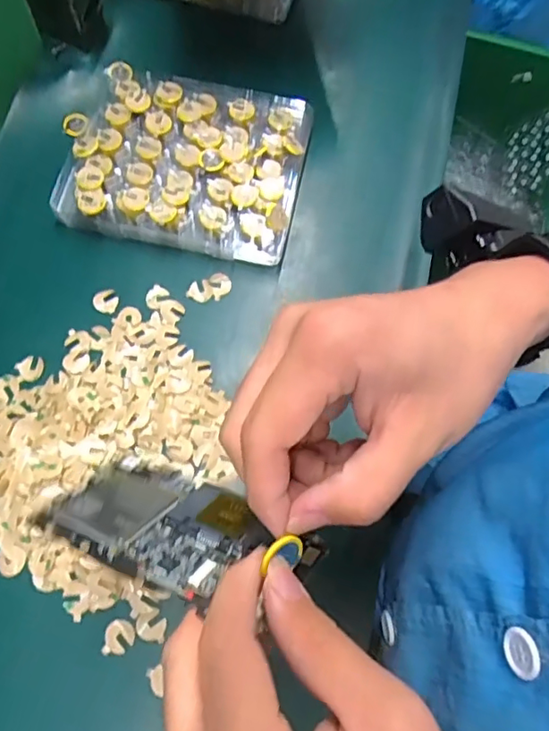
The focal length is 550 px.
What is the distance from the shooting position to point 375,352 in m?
0.20

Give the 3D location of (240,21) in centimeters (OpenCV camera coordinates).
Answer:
(-3.0, -31.2, 50.1)

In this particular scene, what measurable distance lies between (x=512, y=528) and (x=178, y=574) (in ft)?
0.54

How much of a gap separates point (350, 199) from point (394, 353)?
292 mm

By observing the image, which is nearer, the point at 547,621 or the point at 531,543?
the point at 547,621

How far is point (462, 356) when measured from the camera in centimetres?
21.2

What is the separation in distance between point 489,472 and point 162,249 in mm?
274

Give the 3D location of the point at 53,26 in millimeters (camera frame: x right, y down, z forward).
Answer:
(-179, -274, 446)

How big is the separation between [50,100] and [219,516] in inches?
15.14

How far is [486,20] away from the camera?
0.78m

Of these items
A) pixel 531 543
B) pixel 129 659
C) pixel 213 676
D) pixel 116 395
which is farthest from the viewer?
pixel 116 395

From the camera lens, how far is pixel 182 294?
1.341 ft

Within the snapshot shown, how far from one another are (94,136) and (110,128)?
0.052 ft

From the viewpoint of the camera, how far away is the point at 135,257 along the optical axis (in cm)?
41.3

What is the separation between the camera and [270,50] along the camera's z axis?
519 mm

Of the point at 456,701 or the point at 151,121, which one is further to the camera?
the point at 151,121

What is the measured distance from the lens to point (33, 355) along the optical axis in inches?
15.21

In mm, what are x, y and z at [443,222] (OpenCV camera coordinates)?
(87, -74, 286)

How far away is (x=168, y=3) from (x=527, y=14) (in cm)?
56.8

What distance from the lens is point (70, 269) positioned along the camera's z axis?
40.7cm

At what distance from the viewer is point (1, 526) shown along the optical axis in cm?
33.9

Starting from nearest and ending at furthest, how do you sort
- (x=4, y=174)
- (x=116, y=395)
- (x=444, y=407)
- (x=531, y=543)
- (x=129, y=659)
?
(x=444, y=407) → (x=531, y=543) → (x=129, y=659) → (x=116, y=395) → (x=4, y=174)
